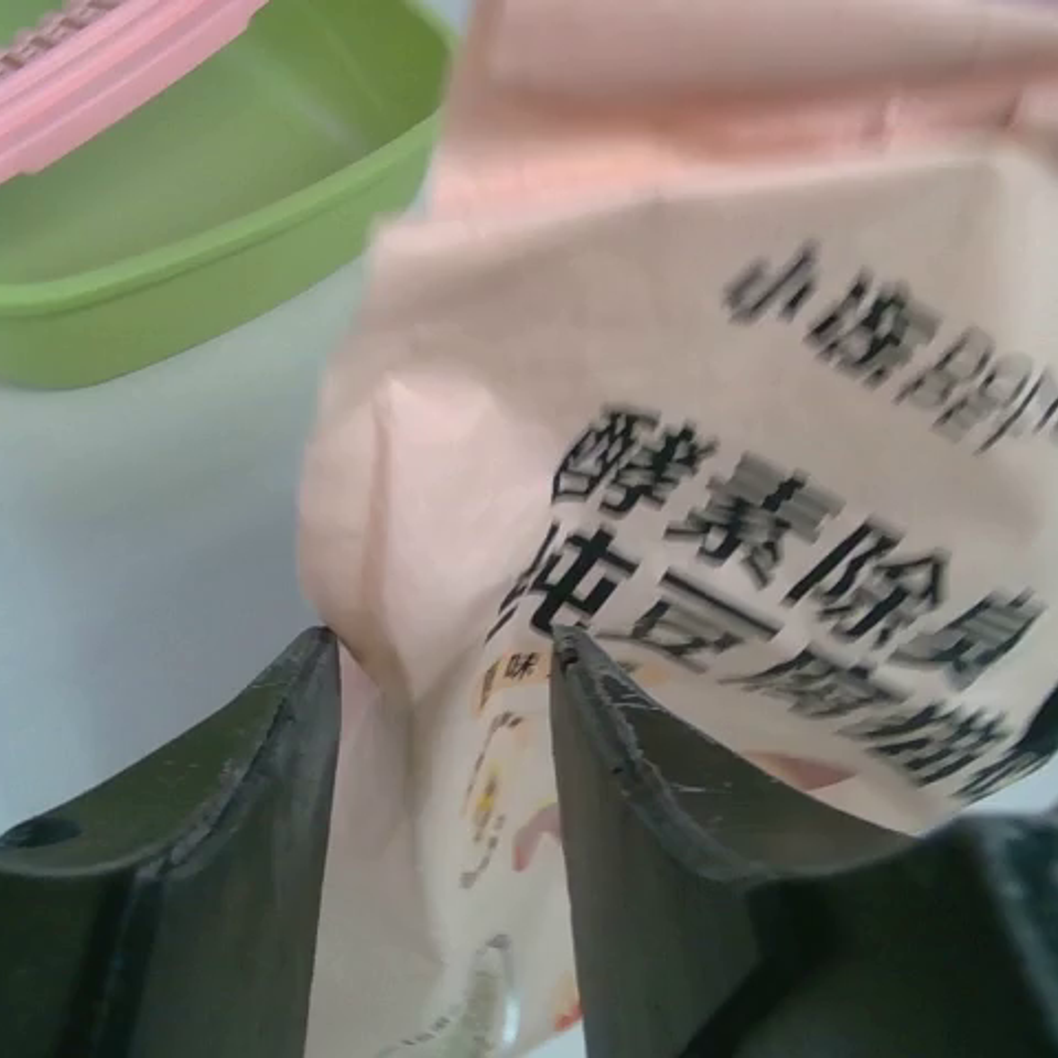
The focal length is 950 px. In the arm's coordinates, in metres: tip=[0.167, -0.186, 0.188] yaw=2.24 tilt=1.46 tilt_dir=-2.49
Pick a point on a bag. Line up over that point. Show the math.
Bag: pixel (743, 373)
Where the gripper would land: (444, 645)
Error right in the image: about 0.042 m
Error up in the image: about 0.033 m
Image right, in the arm's axes = (cos(yaw), sin(yaw)) = (cos(2.24), sin(2.24)) = (-0.620, 0.784)
Image up, in the arm's axes = (-sin(yaw), cos(yaw)) = (-0.784, -0.620)
Move = error right * image right + error up * image up = 0.042 * (-0.620, 0.784) + 0.033 * (-0.784, -0.620) = (-0.052, 0.012) m
Goal = tip + move = (0.167, -0.186) + (-0.052, 0.012) = (0.115, -0.174) m
Distance to move = sqrt((-0.052)^2 + 0.012^2) = 0.053 m
Already lined up (within 0.02 m)? 0.053 >= 0.02, so no
